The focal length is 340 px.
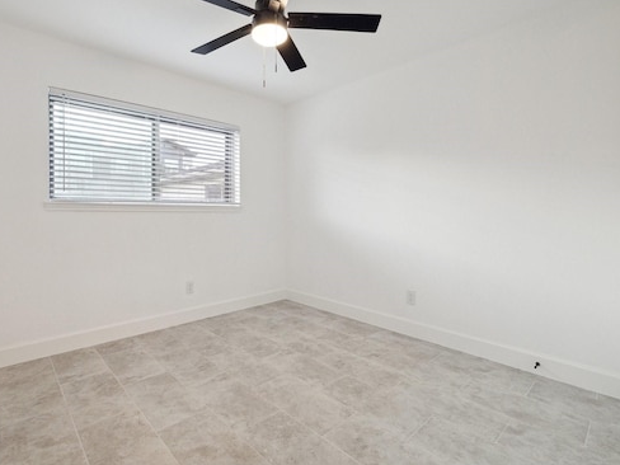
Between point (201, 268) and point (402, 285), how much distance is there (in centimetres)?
203

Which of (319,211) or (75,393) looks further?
(319,211)

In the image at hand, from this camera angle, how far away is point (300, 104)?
4.07 m

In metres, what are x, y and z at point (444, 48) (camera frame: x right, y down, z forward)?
(1.11, -1.54, 2.82)

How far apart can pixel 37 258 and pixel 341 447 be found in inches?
99.0

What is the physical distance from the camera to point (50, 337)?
2.52 m

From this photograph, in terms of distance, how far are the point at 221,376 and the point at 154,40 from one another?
8.57ft

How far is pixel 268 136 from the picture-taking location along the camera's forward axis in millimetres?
4094

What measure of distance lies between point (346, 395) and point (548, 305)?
1528mm

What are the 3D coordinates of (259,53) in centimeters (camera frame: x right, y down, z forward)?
(-44, -155, 281)

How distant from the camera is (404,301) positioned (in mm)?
3207

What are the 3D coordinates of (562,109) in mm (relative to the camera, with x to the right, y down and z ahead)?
(1655, -817, 2308)

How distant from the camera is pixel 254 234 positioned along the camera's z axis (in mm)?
4001

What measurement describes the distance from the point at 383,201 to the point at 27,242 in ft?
9.91

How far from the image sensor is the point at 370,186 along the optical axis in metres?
3.43

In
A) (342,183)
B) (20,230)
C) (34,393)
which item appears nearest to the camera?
(34,393)

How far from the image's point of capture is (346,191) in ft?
12.0

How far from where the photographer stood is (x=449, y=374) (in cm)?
244

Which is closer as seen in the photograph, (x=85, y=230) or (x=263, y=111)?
(x=85, y=230)

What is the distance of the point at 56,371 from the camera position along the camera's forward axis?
2.27 metres

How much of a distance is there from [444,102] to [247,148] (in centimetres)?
212

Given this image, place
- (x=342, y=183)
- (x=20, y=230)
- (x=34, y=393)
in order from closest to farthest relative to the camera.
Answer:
(x=34, y=393), (x=20, y=230), (x=342, y=183)

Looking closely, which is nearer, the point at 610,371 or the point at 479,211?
the point at 610,371
